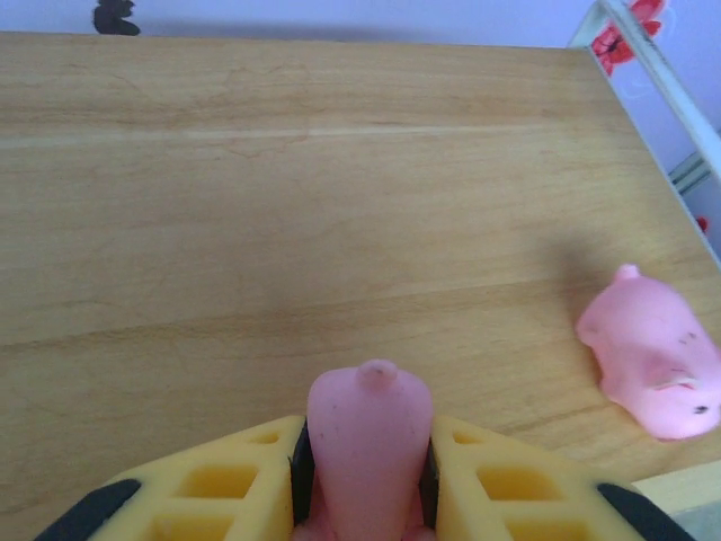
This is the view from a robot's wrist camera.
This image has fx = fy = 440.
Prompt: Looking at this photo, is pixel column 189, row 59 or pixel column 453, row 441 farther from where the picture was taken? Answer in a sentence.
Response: Between pixel column 453, row 441 and pixel column 189, row 59, the one that lies farther from the camera is pixel column 189, row 59.

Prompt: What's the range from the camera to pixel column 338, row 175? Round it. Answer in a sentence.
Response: The distance between the lens and pixel column 338, row 175 is 16 centimetres.

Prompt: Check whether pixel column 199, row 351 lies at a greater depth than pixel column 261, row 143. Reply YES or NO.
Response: NO

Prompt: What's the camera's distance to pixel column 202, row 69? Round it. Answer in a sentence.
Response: The camera depth at pixel column 202, row 69 is 17 centimetres.

